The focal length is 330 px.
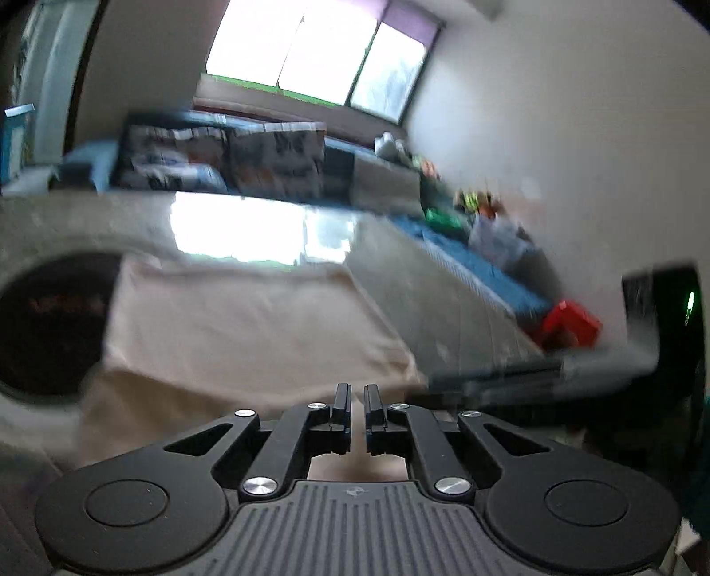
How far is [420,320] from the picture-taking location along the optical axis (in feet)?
1.42

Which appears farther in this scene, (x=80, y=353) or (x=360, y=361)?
(x=360, y=361)

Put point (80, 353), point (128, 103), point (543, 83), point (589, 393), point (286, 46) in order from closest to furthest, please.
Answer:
point (589, 393)
point (80, 353)
point (128, 103)
point (543, 83)
point (286, 46)

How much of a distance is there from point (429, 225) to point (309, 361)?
212.4 centimetres

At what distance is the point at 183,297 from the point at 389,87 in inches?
131.55

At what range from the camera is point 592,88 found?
1.39m

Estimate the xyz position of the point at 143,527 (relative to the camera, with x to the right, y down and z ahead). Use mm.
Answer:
(-40, 41, 41)

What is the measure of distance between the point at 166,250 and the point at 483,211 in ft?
7.51

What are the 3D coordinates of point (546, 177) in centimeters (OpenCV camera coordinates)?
(130.7, -91.6, 185.3)

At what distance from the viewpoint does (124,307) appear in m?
0.25

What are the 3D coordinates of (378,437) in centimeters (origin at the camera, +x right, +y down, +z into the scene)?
(0.7, 4.0, 9.7)

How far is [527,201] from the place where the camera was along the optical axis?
6.545 ft

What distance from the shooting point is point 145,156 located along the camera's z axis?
1358mm

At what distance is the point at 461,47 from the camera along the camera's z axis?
2245 millimetres

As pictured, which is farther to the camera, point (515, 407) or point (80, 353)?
point (80, 353)

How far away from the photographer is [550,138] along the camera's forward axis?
1762 mm

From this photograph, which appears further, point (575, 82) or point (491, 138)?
point (491, 138)

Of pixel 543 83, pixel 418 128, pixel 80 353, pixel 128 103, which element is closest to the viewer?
pixel 80 353

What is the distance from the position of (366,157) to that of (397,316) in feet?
6.88

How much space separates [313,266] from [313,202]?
1.65m

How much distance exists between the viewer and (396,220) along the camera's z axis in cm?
212.2

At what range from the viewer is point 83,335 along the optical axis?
213 millimetres
